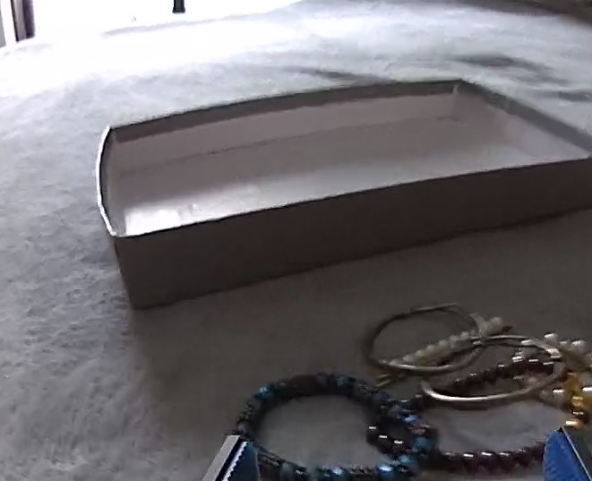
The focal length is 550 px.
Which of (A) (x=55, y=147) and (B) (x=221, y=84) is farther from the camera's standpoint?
(B) (x=221, y=84)

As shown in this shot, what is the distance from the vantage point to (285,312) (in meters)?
0.233

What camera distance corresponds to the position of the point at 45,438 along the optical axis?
0.172 m

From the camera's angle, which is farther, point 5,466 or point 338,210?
point 338,210

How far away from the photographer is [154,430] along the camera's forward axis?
0.175 metres

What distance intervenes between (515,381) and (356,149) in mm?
249

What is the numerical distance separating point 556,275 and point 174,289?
0.183 m

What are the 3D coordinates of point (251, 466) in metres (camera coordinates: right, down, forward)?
(-0.011, 0.048, 0.111)

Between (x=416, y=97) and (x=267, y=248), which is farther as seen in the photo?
(x=416, y=97)

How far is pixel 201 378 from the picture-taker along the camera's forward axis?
0.656 feet

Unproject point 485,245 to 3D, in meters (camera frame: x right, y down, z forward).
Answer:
(0.098, 0.002, 0.276)

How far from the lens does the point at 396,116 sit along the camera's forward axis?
448mm

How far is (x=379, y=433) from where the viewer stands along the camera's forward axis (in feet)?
0.548

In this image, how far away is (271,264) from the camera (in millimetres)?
250

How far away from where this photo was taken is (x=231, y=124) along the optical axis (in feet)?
1.346

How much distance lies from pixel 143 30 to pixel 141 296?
89.3 centimetres

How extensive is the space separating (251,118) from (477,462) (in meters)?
0.322

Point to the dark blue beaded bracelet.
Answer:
(330, 433)

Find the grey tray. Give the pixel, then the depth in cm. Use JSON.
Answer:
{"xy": [364, 219], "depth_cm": 25.5}
